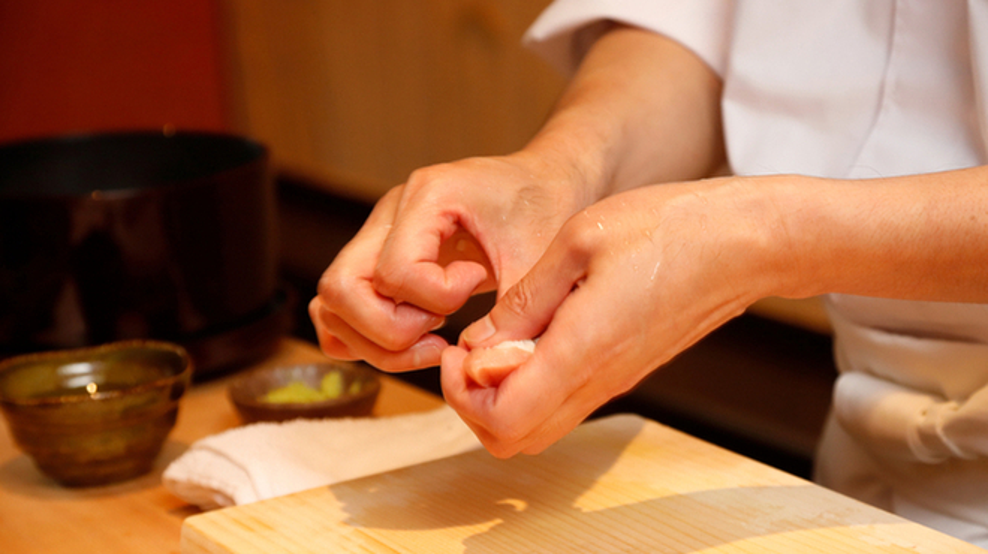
**Question:** How far does the small dark bowl at pixel (x=313, y=378) extend at its longest?
**Answer:** 104 millimetres

**Question:** how long is the white folded cloth
**Answer:** 193 millimetres

**Question:** Estimate depth: the white folded cloth.
**Answer:** 903 millimetres

**Question:** Based on this photo, what's the distance between the small dark bowl at pixel (x=313, y=378) and the white folded cloth at pixel (x=309, y=454)?
**Answer:** 137 millimetres

